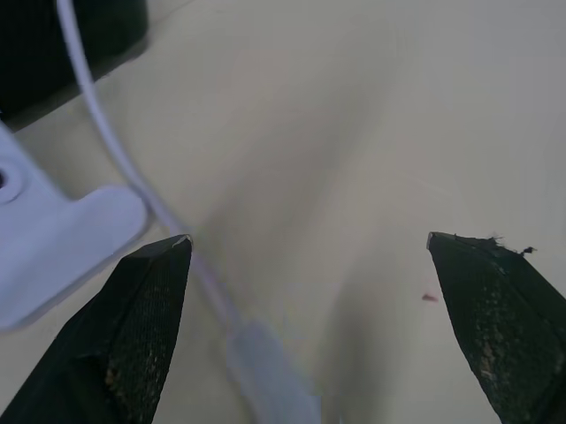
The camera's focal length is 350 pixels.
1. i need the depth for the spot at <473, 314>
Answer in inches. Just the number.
3.1
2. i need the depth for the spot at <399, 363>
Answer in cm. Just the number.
13.7
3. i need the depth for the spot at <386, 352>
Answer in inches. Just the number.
5.5
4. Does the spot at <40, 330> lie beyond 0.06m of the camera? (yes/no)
Yes
